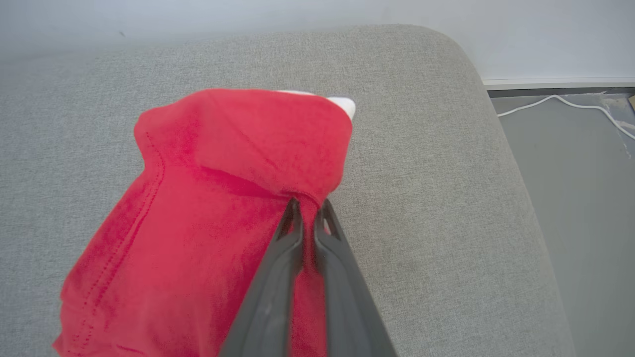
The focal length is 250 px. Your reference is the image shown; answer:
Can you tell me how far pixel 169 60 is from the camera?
244 millimetres

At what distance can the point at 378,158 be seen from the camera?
218mm

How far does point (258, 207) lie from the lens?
14.0cm

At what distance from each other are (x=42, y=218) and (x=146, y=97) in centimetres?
12.7

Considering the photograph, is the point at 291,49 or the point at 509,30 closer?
the point at 291,49

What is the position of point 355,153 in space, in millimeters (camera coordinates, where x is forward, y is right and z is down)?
(217, 35, -21)

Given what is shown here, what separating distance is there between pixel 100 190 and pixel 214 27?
0.279 m

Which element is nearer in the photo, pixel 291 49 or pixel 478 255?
pixel 478 255

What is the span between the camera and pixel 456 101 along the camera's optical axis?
259 millimetres

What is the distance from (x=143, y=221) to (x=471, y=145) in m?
0.281

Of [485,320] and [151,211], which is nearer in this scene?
[151,211]

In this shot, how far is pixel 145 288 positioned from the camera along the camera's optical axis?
134 millimetres

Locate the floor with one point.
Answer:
[570,198]

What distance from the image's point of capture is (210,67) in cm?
24.1

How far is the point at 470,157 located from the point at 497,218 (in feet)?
0.200

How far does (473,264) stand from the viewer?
0.200 metres

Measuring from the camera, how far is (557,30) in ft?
1.318

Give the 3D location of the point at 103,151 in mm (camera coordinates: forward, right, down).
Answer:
(201, -179, -22)

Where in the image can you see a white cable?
[583, 106]
